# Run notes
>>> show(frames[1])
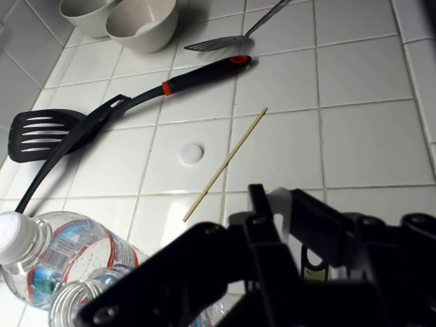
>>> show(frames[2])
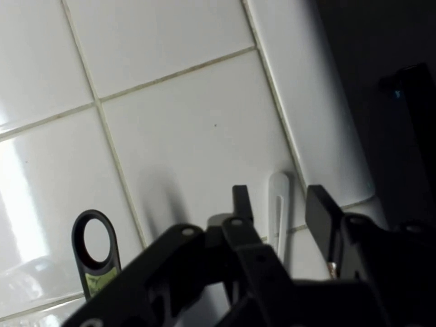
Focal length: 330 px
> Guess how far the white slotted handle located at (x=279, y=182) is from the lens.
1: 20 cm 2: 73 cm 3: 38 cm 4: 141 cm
1
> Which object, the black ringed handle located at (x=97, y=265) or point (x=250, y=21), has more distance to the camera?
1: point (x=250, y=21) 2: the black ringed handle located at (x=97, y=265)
1
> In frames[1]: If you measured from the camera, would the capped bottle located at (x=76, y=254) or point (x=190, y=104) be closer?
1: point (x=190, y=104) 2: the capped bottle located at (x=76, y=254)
2
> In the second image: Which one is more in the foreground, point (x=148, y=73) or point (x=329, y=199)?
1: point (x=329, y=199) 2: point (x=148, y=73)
1
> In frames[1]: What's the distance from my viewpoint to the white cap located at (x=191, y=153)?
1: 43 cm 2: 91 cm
1
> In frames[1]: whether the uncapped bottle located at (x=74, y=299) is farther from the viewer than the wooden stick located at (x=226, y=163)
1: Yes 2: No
2
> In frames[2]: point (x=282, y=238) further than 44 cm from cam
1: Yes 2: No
2
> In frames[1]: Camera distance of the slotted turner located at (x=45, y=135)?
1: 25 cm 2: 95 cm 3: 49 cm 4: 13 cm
3
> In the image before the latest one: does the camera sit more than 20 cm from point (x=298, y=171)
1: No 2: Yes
2
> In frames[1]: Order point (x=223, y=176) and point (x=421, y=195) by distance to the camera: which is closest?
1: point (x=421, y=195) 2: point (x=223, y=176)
1
